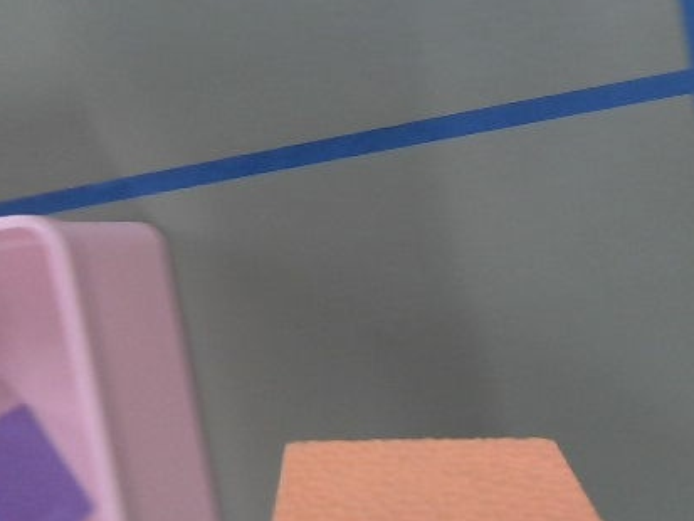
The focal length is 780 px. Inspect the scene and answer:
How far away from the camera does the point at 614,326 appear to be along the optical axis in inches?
13.17

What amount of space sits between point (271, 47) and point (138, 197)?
0.09 meters

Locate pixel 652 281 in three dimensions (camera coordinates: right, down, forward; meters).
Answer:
(0.131, 0.009, 0.329)

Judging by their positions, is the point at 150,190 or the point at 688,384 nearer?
the point at 688,384

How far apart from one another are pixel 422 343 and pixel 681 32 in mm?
172

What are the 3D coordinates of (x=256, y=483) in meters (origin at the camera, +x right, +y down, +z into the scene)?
(-0.043, 0.105, 0.372)

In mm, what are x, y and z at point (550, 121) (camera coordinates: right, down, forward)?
(87, -59, 328)

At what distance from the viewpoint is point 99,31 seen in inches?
14.04

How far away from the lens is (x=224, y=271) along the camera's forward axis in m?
0.36

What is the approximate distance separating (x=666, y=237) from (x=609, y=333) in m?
0.05

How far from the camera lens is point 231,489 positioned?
1.230 feet

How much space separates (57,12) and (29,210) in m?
0.09

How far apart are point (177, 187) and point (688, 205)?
226 millimetres

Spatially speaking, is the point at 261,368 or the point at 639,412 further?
the point at 261,368

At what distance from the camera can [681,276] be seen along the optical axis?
0.33m

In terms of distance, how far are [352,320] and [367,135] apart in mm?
84

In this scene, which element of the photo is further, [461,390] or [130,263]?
[461,390]

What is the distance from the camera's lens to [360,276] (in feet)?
1.15

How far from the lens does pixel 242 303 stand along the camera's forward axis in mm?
362

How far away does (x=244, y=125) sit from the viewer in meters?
0.35

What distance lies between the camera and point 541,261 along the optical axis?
0.34 meters
